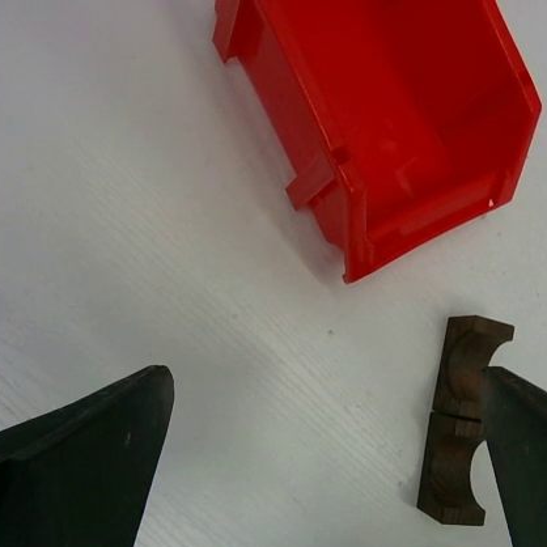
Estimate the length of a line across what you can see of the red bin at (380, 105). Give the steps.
Actual size: about 12.9 cm
Edge pixels: (282, 142), (508, 31)
Apparent size = sqrt((508 - 282)^2 + (142 - 31)^2) = 252 px
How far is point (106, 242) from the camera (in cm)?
25.6
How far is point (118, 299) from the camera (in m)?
0.256
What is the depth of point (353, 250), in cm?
25.9
